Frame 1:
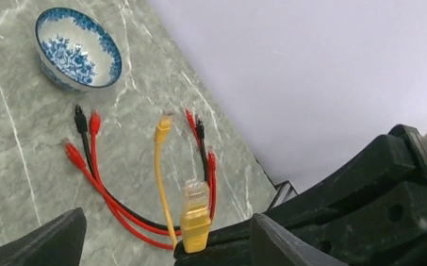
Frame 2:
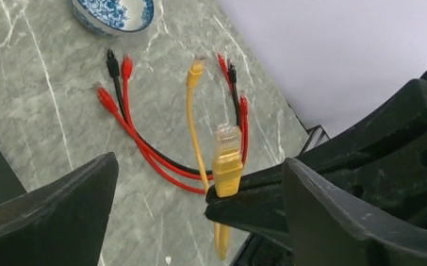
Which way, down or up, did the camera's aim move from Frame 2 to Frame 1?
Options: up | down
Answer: up
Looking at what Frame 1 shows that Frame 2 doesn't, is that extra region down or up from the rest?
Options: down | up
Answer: up
